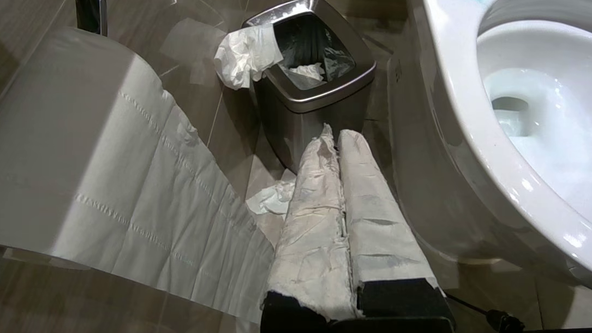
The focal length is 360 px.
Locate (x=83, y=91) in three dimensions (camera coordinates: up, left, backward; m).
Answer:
(0.033, 0.093, -0.155)

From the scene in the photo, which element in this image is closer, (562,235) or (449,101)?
(562,235)

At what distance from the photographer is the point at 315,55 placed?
74.3 cm

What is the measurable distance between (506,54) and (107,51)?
22.34 inches

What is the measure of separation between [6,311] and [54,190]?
5.70 inches

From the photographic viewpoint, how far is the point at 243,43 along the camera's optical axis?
0.600 meters

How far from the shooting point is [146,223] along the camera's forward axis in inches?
7.48

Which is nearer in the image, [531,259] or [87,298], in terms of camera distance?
[87,298]

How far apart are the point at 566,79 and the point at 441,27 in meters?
0.272

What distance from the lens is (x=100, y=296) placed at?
314mm

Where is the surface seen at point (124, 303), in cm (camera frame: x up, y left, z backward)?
(-13.5, 16.9, -35.1)

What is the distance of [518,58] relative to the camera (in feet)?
1.807

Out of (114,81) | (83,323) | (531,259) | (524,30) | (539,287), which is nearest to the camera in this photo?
(114,81)

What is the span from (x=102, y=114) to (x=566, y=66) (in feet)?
2.169

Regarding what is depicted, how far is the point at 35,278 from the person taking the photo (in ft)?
0.795

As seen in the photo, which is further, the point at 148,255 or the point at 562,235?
the point at 562,235

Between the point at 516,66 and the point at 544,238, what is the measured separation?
0.355m

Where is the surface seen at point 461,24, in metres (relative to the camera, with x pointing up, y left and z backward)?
(0.183, -0.213, -0.450)

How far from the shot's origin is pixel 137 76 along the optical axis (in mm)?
177

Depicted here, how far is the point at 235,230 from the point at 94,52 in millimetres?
222

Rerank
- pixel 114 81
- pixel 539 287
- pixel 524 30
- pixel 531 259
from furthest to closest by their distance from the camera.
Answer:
pixel 539 287, pixel 524 30, pixel 531 259, pixel 114 81

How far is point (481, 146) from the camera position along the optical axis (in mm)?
367

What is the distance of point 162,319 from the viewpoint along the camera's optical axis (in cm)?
43.5
